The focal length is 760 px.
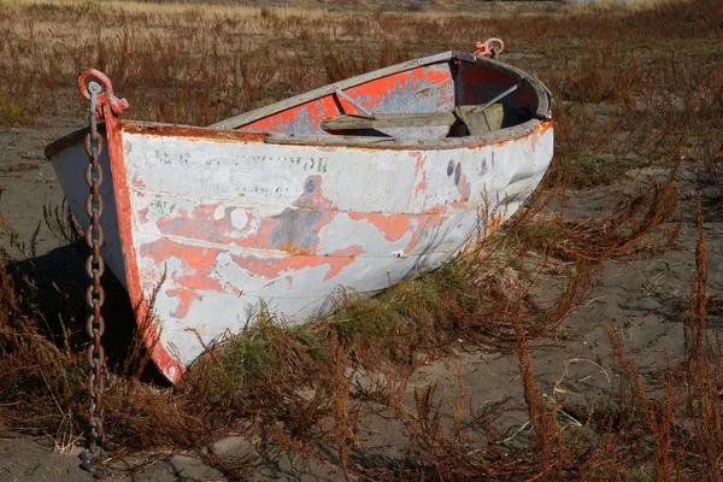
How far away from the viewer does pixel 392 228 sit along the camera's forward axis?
376cm

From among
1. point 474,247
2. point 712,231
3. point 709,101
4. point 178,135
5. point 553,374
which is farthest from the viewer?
point 709,101

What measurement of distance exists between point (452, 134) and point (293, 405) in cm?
319

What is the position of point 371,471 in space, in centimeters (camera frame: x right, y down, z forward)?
(4, 88, 293)

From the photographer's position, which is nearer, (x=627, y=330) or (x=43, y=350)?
(x=43, y=350)

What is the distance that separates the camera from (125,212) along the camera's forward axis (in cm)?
308

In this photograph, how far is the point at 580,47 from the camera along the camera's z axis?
15422 mm

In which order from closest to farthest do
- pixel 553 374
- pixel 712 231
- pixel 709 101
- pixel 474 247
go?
pixel 553 374
pixel 474 247
pixel 712 231
pixel 709 101

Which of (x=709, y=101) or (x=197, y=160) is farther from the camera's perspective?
(x=709, y=101)

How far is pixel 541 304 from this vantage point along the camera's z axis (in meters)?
4.52

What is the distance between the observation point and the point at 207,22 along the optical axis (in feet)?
60.0

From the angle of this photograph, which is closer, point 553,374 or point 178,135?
point 178,135

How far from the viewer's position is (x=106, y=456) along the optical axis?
3051 millimetres

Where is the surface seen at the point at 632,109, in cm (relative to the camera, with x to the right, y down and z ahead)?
(310, -151, 874)

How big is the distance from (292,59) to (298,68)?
50.3 inches

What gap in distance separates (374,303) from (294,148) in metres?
1.01

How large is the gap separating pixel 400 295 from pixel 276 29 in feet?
47.0

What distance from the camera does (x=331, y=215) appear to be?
3.50m

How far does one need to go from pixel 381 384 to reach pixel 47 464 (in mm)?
1471

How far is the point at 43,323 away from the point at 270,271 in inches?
49.2

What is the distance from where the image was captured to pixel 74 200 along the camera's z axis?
11.7ft

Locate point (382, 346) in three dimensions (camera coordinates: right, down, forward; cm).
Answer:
(11, 53, 384)

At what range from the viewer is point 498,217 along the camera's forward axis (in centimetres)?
467
